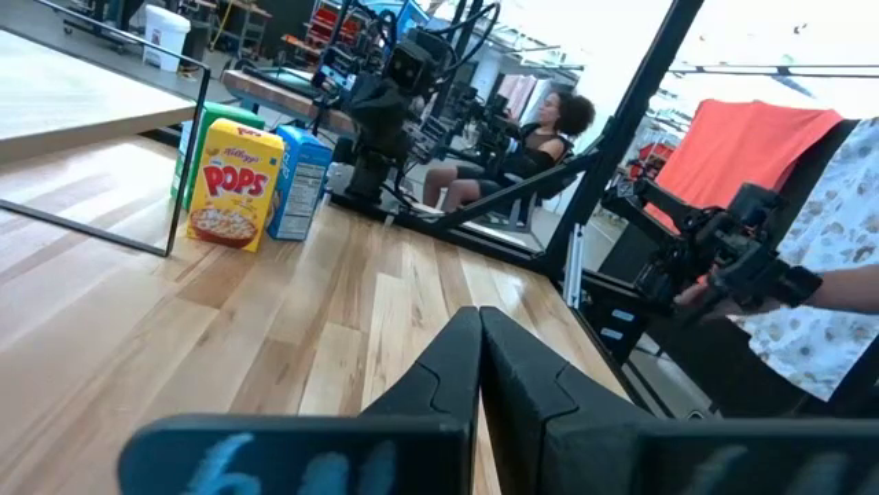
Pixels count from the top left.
Q1. How far should the hand move laterally to line up with the yellow box at <234, 191>?
A1. 225 millimeters left

Q2. What distance along the pointing axis separates the jaws from the yellow box at <234, 191>?
A2. roughly 351 millimeters

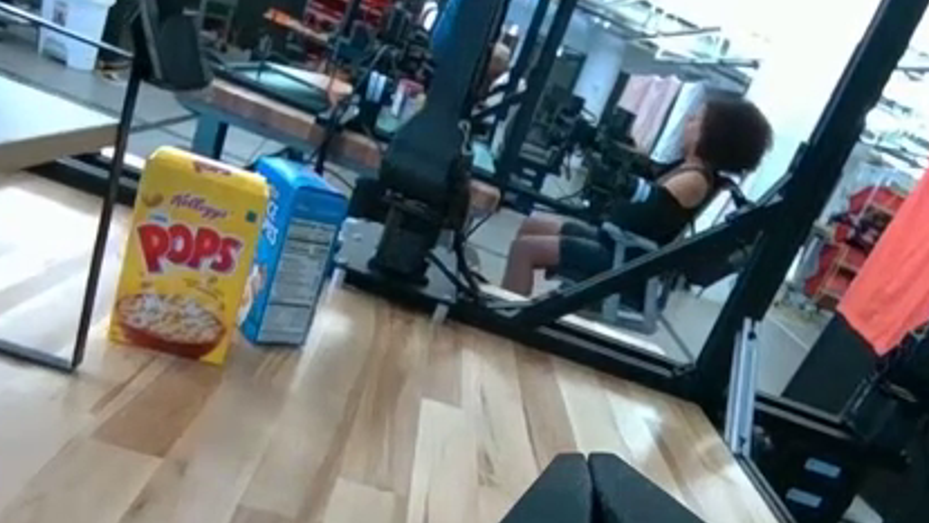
Q3. How far should the hand move laterally to line up with the yellow box at <200, 200>?
A3. 211 millimeters left

Q4. What distance along the pointing axis separates the jaws from the yellow box at <200, 200>?
A4. roughly 352 millimeters

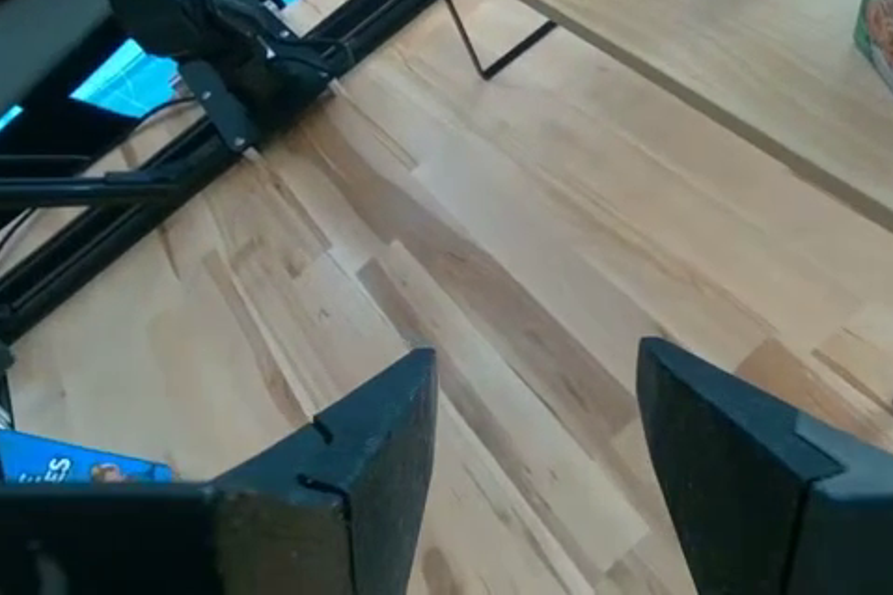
Q5. How far should the hand move laterally to line up with the blue cereal box at <41, 461>?
A5. 273 millimeters left

Q6. What distance along the pointing axis separates the jaws from the blue cereal box at <41, 461>?
A6. roughly 194 millimeters

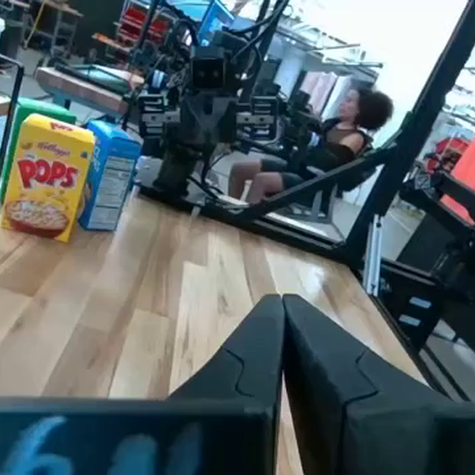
Q7. How far should the hand move laterally to line up with the yellow box at <46, 184>?
A7. 225 millimeters left

Q8. What distance along the pointing axis separates the jaws from the yellow box at <46, 184>?
A8. roughly 351 millimeters

